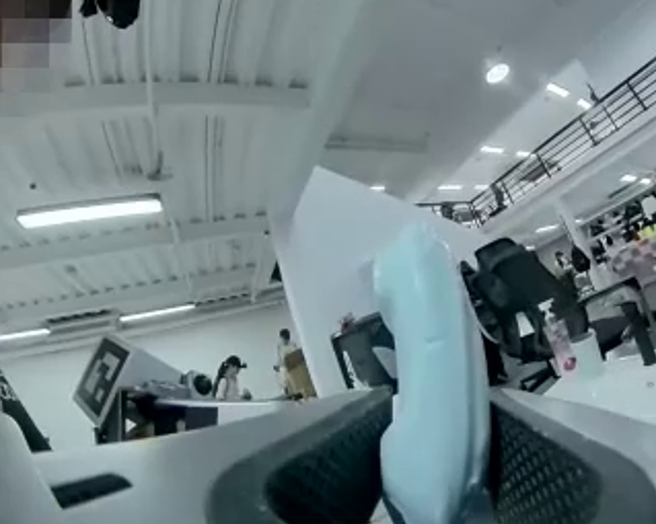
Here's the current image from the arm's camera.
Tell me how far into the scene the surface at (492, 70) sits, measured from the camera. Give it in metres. It's roughly 5.047 metres from the lens.
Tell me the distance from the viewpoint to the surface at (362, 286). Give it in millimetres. Roughly 4059 millimetres.
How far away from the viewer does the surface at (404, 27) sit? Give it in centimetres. Around 476.2 centimetres.
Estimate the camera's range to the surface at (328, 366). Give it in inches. The depth is 123.7 inches.
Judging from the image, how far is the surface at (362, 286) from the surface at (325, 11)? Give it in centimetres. My estimate is 310.4 centimetres.
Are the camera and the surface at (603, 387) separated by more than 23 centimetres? yes
